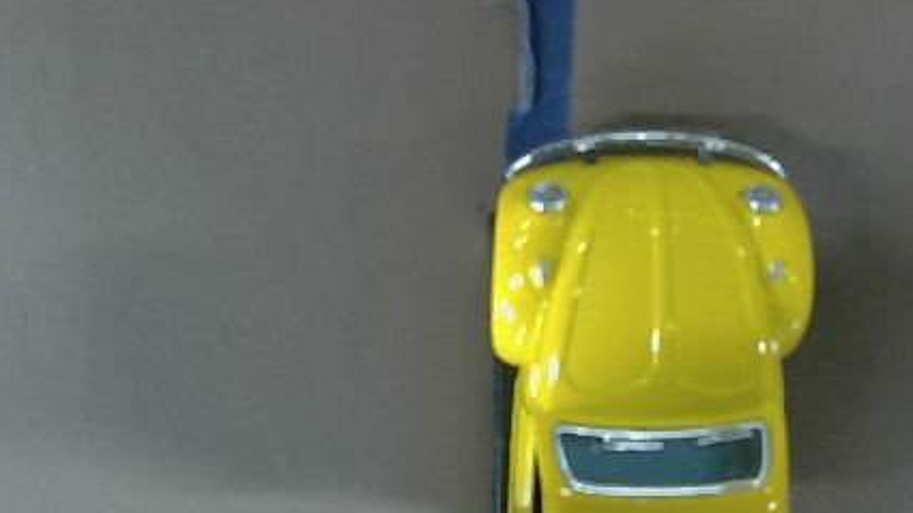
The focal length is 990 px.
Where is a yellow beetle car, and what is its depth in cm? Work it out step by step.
Location: (654, 256)
Edge pixels: (510, 435), (785, 435)
Apparent size = 785 − 510 = 275 px
Actual size ≈ 3.8 cm
Depth = focal length × actual size ÷ apparent size = 990 × 3.8 ÷ 275 = 13.7 cm
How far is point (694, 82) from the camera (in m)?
0.15
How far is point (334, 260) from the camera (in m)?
0.16
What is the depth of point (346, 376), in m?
0.16
